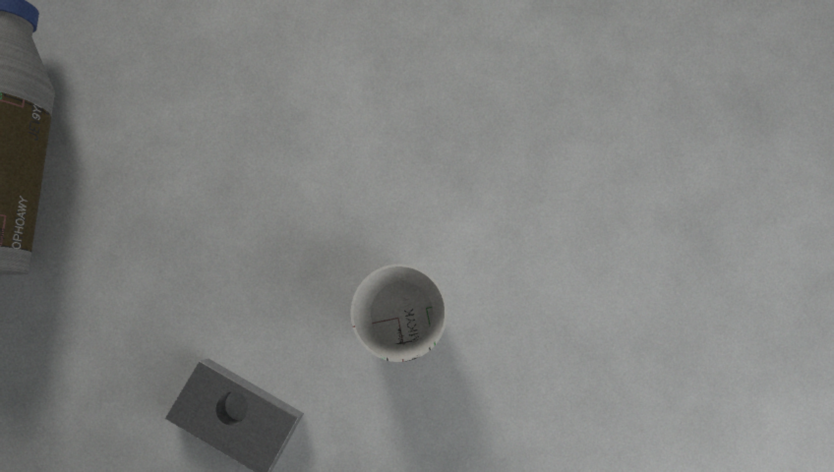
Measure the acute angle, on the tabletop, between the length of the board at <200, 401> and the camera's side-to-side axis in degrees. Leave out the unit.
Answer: 28
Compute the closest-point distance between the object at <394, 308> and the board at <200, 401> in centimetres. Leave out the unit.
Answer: 7
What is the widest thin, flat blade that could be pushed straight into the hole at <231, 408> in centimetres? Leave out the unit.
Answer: 2
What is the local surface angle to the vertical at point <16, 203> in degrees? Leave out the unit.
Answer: 12
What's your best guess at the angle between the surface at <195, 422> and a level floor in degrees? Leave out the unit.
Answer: 0
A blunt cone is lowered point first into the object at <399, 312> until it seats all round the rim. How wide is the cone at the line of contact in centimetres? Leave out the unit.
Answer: 6
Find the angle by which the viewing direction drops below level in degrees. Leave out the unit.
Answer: 80
